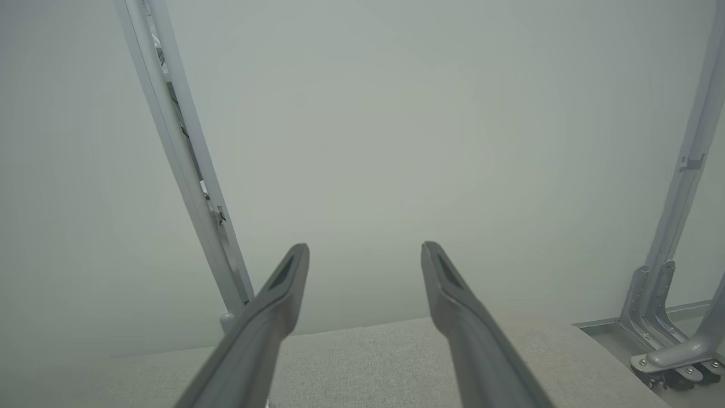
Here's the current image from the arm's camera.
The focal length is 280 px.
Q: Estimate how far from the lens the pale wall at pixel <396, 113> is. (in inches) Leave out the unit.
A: 21.0
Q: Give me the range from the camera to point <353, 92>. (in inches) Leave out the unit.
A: 20.5
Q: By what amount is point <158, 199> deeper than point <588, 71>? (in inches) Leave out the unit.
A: 3.1
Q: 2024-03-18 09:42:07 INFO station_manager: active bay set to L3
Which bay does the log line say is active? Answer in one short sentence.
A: The active bay is L3.
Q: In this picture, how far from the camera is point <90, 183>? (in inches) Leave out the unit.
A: 22.3
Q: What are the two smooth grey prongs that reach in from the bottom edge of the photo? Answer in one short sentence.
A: They are the fingers of the gripper.
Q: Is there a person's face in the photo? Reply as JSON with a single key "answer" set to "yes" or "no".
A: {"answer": "no"}
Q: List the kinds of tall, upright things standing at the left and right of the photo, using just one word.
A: Posts
